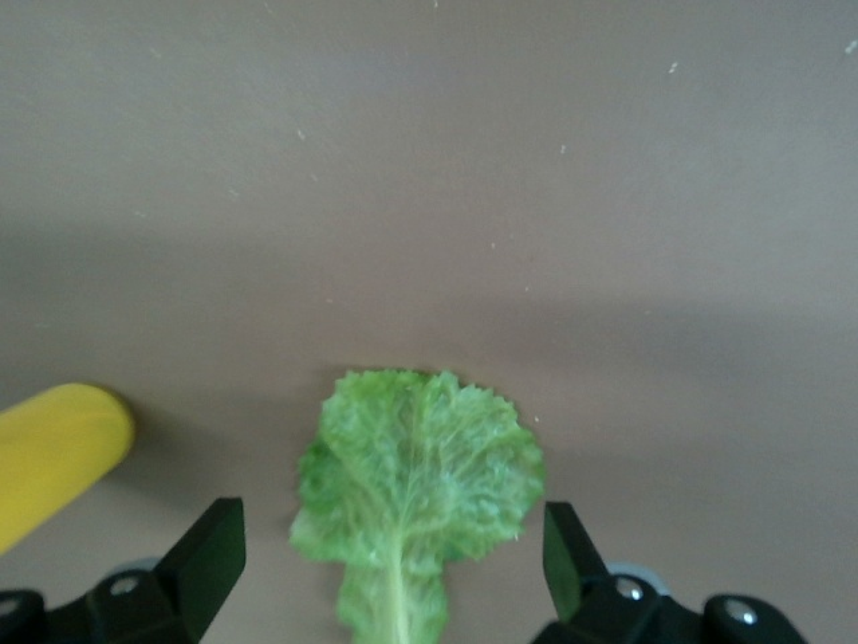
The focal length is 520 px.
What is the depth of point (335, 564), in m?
0.27
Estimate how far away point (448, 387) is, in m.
0.24
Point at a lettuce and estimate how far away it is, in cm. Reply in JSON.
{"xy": [421, 468], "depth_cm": 24.3}
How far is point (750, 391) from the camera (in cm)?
24.6
